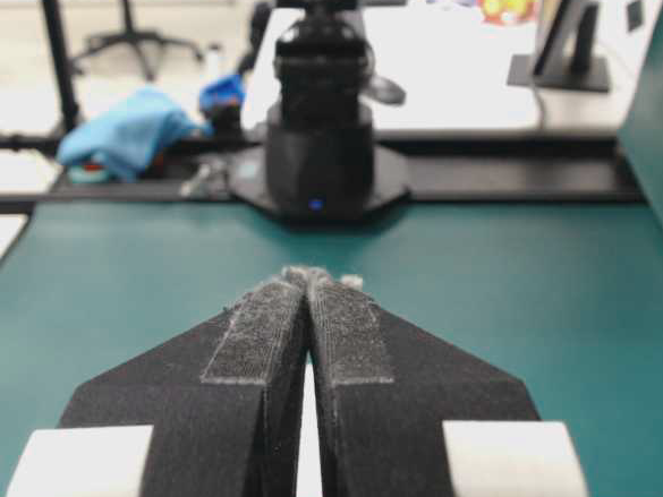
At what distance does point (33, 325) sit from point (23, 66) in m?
3.257

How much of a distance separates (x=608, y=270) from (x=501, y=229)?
0.393ft

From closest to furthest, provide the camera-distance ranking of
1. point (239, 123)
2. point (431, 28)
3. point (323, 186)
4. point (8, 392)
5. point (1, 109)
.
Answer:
point (8, 392)
point (323, 186)
point (239, 123)
point (431, 28)
point (1, 109)

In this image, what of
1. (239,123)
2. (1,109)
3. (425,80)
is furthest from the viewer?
(1,109)

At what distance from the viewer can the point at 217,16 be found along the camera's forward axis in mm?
4046

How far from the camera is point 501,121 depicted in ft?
3.526

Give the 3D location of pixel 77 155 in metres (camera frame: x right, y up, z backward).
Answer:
(-0.293, 0.107, -0.850)

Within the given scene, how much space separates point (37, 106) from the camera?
9.951 feet

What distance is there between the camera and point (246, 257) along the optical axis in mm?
733

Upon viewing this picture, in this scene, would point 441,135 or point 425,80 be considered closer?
point 441,135

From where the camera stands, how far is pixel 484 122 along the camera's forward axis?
1.068 m

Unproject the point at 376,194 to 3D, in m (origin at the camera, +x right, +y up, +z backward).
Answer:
(0.050, 0.060, -0.821)

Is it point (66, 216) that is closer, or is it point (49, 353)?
point (49, 353)

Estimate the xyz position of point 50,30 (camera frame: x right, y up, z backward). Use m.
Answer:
(-0.384, 0.299, -1.007)

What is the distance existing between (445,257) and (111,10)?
3794 mm

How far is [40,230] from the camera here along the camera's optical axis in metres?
0.767

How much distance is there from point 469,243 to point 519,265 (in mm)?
60

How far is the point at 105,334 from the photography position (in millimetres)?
619

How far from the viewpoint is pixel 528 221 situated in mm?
818

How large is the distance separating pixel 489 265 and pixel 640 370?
0.606 ft

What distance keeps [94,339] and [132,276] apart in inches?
3.87

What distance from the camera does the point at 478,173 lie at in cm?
92.1
